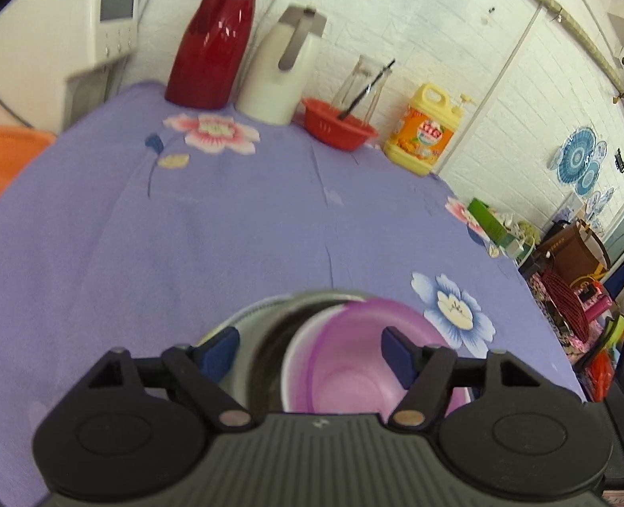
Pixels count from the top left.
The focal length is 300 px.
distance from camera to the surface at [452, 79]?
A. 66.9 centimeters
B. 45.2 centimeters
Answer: A
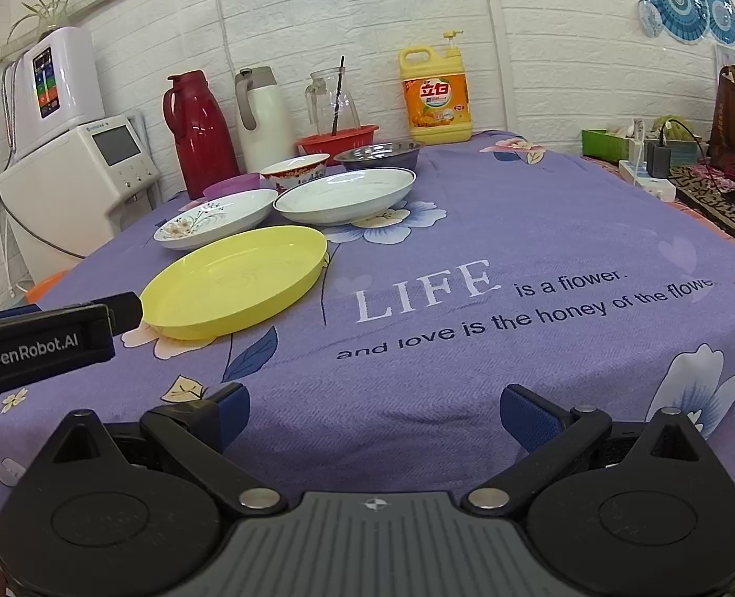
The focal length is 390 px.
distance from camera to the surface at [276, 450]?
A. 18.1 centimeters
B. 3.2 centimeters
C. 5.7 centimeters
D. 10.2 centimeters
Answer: A
